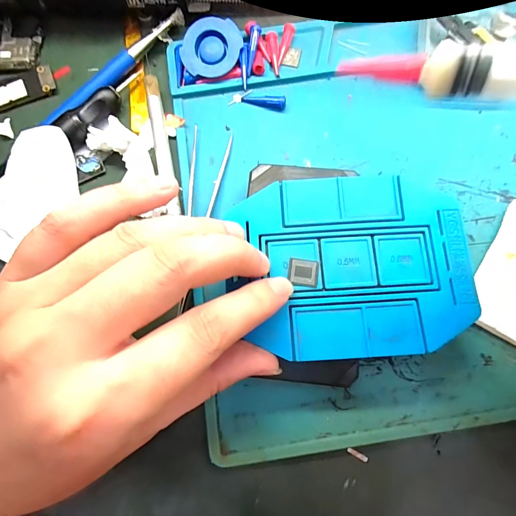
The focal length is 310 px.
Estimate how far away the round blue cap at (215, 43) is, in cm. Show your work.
Edge pixels: (180, 47), (242, 47)
Real span ≈ 3.8 cm
Span in the image = 242 - 180 = 62 px
Distance = focal length · real span / span in the image = 310 · 3.8 / 62 = 19.0 cm
